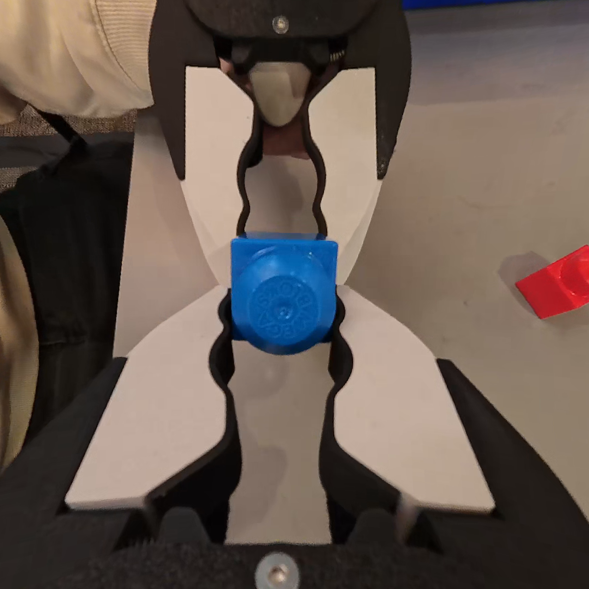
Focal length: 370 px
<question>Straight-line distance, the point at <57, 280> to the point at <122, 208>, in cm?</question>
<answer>Somewhere around 11.5 cm.</answer>
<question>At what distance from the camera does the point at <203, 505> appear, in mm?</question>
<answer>Around 68 mm.</answer>
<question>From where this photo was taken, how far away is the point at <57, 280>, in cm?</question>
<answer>It's roughly 43.2 cm from the lens.</answer>
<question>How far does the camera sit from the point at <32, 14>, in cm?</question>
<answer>It's about 25.5 cm away.</answer>
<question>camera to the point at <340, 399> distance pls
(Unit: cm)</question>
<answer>8.0 cm.</answer>
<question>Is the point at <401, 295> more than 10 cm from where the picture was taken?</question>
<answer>Yes</answer>
